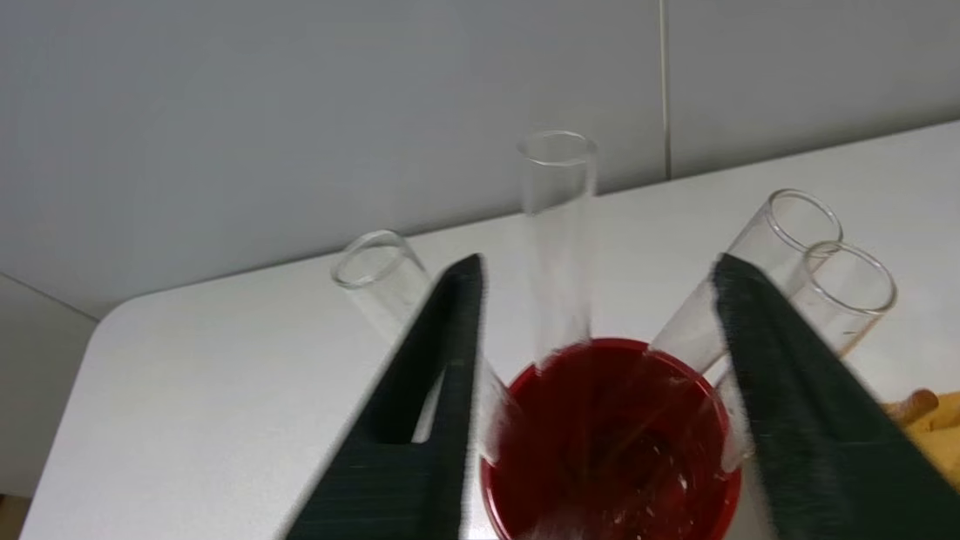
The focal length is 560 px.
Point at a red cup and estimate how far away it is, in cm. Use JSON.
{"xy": [613, 436], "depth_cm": 21.1}
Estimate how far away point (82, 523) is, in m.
0.305
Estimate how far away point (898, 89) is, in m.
0.307
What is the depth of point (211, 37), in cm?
23.7
